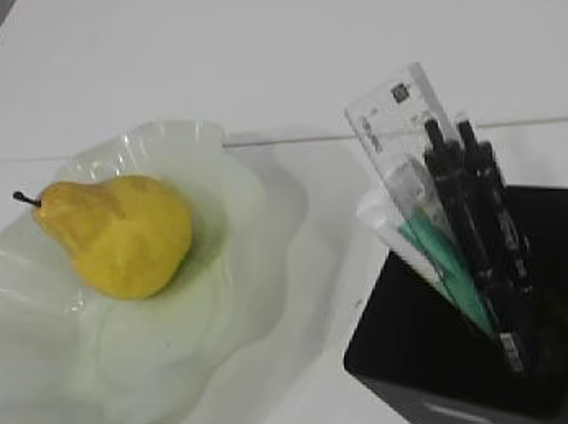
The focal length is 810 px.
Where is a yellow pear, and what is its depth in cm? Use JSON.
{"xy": [122, 227], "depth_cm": 44.5}
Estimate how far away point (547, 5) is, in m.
0.43
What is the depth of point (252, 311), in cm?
43.4
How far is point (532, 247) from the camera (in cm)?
25.1
